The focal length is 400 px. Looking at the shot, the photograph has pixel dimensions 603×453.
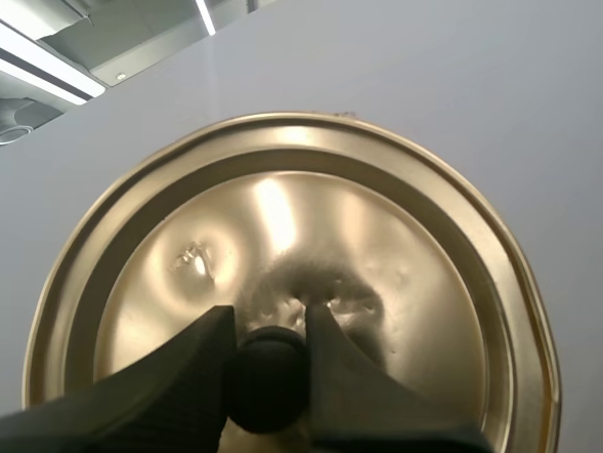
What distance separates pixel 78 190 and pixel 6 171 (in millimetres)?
67

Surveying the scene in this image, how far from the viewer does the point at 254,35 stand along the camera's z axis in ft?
1.20

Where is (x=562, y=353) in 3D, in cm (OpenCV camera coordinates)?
(27.9, 13.5, 41.4)

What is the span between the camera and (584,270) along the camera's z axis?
0.40 m

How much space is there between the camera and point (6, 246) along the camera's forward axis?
0.38 meters

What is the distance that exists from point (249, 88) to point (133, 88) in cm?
10.6

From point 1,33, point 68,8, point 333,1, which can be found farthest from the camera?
point 68,8

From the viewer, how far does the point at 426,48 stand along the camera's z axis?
37.2 cm

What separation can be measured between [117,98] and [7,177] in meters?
0.12

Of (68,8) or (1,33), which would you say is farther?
(68,8)

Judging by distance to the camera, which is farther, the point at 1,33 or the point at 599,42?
the point at 1,33

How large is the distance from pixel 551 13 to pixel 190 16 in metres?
3.46

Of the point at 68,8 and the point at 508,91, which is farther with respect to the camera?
the point at 68,8

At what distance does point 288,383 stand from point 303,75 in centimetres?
31.9

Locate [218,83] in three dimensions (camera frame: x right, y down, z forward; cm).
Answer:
(-7.6, -13.2, 36.7)

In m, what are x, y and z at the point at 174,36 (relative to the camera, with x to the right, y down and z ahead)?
(-1.075, -1.612, 3.371)

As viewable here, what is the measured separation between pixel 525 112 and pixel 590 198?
11.3cm

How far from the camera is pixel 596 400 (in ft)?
1.39

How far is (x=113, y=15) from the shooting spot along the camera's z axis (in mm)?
2748

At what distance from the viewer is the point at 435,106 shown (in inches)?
14.81

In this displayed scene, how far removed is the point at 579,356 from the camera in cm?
41.6

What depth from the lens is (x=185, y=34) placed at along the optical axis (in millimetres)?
3419

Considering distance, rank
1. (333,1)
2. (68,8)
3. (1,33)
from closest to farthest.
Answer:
1. (333,1)
2. (1,33)
3. (68,8)
